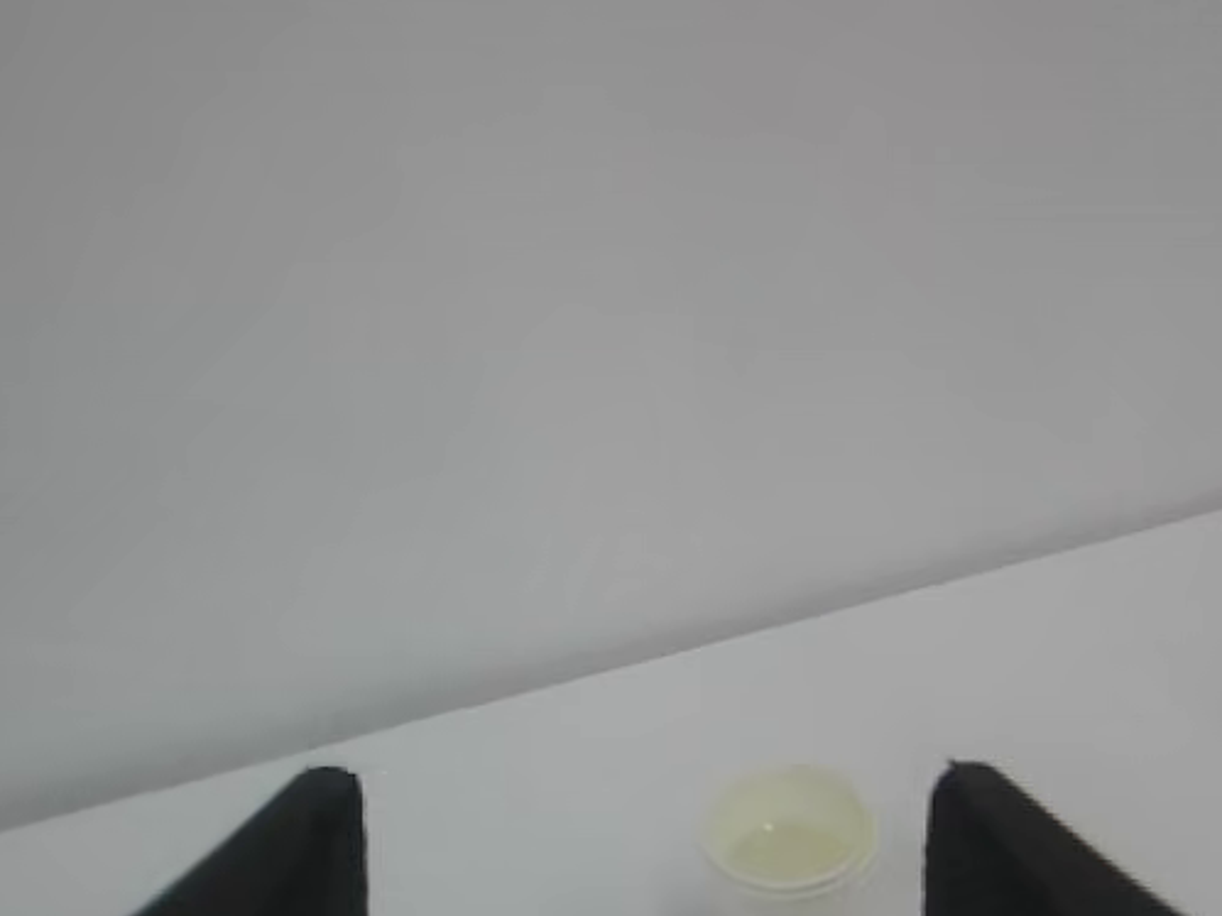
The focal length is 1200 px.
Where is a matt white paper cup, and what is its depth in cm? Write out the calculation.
Position in the image: (787, 836)
Opposite edges: (720, 913), (865, 877)
Apparent size = sqrt((865 - 720)^2 + (913 - 877)^2) = 149 px
Real size: about 6.1 cm
Distance from the camera = focal length * real size / apparent size = 1200 * 6.1 / 149 = 49.1 cm
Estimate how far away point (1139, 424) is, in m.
0.78
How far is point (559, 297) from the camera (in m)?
0.64
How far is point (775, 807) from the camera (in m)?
0.50
